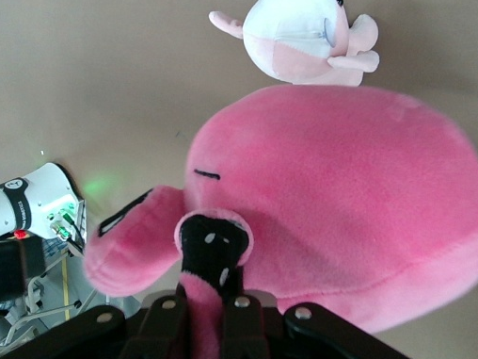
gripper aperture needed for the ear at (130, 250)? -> 0.048m.
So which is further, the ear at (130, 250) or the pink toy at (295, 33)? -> The pink toy.
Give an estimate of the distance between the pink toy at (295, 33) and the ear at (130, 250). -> 0.241m.
